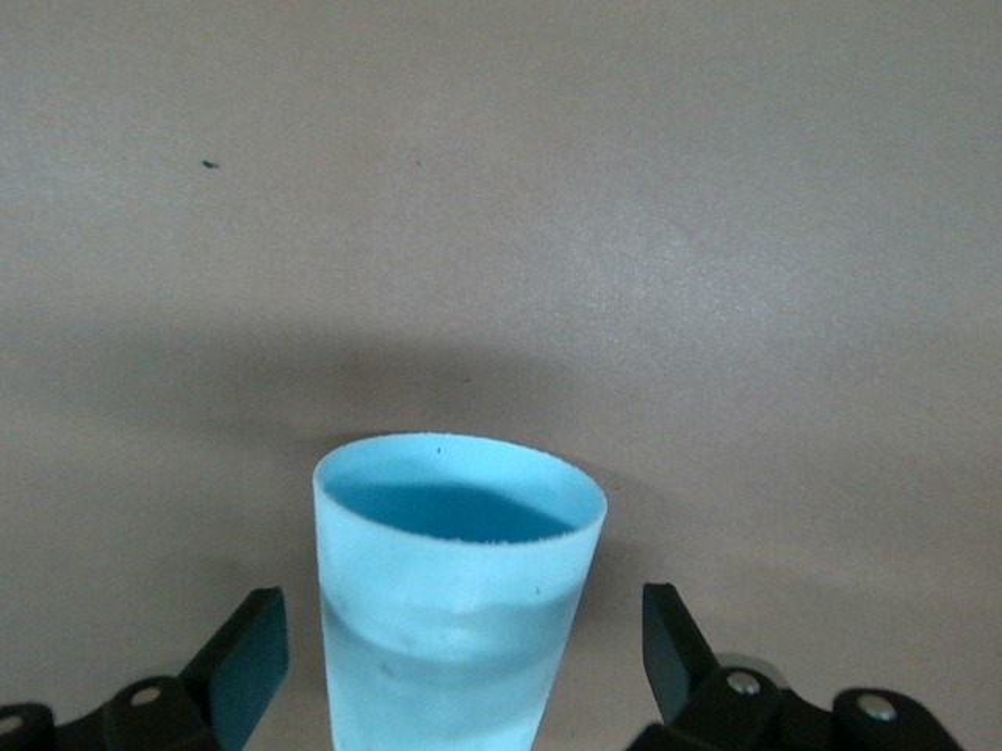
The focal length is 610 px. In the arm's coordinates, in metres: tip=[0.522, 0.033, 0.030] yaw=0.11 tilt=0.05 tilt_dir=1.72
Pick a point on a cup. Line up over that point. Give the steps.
Cup: at (478, 642)
Going straight down, the gripper lands at: (465, 598)
Offset right in the image ≈ 0.005 m
Offset up in the image ≈ 0.000 m
Image right, in the arm's axes = (cos(yaw), sin(yaw)) = (cos(0.11), sin(0.11)) = (0.994, 0.110)
Image up, in the arm's axes = (-sin(yaw), cos(yaw)) = (-0.110, 0.994)
Move = offset right × image right + offset up × image up = 0.005 × (0.994, 0.110) + 0.000 × (-0.110, 0.994) = (0.005, 0.001) m
Goal = tip + move = (0.522, 0.033) + (0.005, 0.001) = (0.527, 0.034) m
Distance to move = √(0.005² + 0.001²) = 0.005 m
Lined up to begin with (within 0.02 m)? 0.005 < 0.02, so yes
